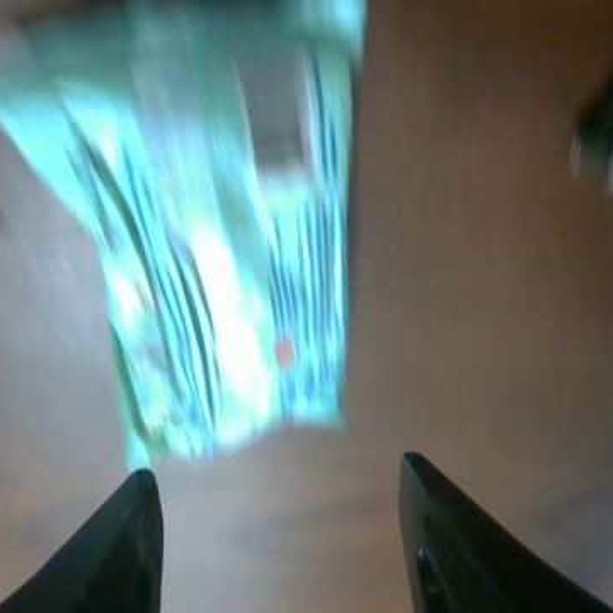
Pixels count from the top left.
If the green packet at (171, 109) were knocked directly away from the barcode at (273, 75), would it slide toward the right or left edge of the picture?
left
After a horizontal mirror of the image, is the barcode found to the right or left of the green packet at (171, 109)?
left
